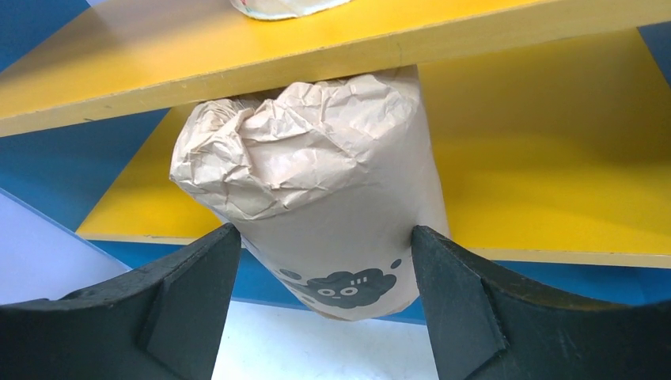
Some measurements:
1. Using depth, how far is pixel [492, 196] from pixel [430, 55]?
13.0 cm
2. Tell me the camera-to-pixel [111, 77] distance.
17.5 cm
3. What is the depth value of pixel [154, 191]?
34.0 cm
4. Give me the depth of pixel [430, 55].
10.6 cm
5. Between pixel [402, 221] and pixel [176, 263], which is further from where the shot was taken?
pixel [402, 221]
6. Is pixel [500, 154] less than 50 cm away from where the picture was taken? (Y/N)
Y
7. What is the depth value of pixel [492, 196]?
20.8 cm
